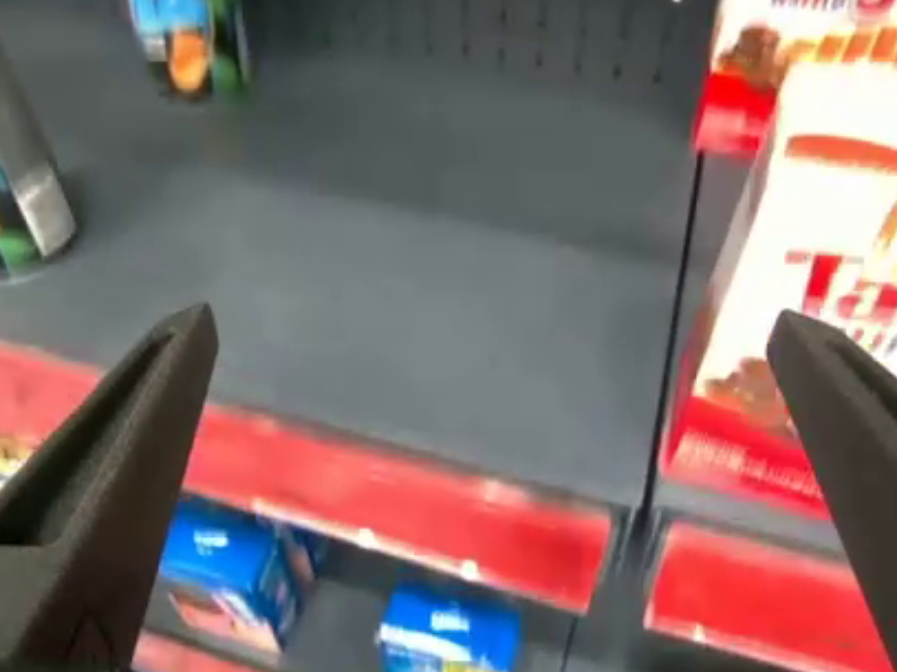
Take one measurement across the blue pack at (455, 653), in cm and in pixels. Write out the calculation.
Physical span ≈ 9.6 cm
Opposite edges: (379, 631), (510, 669)
Span in pixels = √((510 - 379)² + (669 - 631)²) = 136 px
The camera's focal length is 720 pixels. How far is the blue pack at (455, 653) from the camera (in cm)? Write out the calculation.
Depth = focal length · physical span / span in pixels = 720 · 9.6 / 136 = 50.8 cm
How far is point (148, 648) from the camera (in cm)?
64.3
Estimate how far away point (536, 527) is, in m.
0.27
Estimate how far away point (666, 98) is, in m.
0.45
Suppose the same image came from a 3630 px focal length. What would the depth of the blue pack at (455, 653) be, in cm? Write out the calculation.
Depth = focal length · physical span / span in pixels = 3630 · 9.6 / 136 = 256.2 cm
